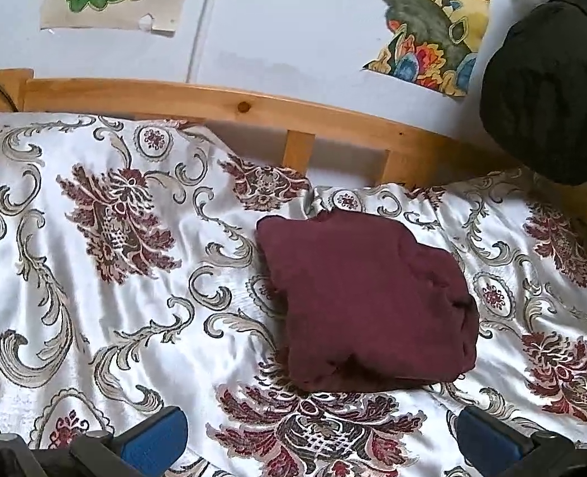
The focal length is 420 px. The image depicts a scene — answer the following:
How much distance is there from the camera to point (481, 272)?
58.2cm

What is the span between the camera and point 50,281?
32.0cm

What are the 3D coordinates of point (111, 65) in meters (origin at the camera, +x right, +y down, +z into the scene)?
(-0.328, -0.325, 0.660)

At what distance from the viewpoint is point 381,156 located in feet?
2.56

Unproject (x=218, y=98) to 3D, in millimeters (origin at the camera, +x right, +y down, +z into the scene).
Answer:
(-128, -239, 669)

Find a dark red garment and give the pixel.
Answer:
[367,304]

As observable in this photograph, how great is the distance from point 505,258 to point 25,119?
2.423 feet

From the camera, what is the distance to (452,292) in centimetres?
42.4

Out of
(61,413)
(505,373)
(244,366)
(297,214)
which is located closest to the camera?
(61,413)

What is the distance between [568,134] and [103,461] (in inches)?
26.38

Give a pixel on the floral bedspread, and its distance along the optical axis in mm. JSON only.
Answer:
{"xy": [39, 280], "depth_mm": 316}

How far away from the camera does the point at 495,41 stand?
0.77 meters

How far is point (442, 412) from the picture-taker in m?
0.32

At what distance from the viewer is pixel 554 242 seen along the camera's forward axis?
1.999 ft

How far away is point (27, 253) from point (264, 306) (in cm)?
25.1

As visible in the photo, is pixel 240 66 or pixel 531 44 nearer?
pixel 531 44

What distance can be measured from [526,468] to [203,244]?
0.48 metres

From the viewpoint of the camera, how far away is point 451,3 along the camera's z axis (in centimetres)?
72.3

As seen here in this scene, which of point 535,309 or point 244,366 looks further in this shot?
point 535,309

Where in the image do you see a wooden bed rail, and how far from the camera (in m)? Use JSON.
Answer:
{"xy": [215, 104], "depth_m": 0.671}
